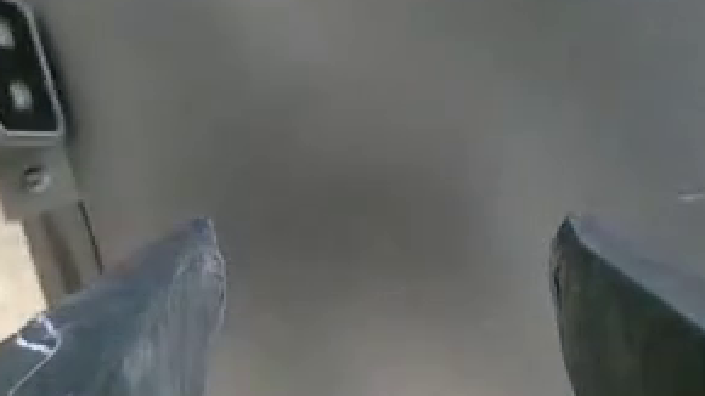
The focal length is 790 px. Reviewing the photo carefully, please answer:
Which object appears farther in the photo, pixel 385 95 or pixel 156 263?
pixel 385 95

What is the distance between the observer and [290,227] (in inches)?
9.65

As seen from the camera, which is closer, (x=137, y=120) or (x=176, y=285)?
(x=176, y=285)

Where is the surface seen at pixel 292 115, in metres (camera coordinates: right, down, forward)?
(-0.019, -0.026, 0.244)

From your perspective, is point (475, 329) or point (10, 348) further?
point (475, 329)

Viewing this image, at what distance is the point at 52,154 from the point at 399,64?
4.24 inches

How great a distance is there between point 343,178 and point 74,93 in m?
0.088

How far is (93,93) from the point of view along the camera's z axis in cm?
24.3

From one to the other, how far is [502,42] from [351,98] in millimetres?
50

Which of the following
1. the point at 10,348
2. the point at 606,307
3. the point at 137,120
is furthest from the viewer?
the point at 137,120

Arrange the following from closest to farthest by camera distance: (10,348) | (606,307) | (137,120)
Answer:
(10,348) → (606,307) → (137,120)

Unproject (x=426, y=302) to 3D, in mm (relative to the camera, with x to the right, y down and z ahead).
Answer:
(22, 31, 247)

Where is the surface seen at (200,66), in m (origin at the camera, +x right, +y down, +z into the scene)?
(-0.047, -0.041, 0.243)

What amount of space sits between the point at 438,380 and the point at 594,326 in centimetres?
15.9

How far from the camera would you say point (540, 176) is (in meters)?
0.247

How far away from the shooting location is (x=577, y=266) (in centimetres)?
9.7

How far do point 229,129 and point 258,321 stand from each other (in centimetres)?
5.9

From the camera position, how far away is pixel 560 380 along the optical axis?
0.819 ft

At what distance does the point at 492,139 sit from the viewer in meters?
0.246

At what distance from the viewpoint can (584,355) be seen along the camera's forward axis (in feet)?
0.318

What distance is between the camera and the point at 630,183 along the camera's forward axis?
24.8cm

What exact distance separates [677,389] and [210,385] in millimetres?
187

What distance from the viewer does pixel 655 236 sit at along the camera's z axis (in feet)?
0.815
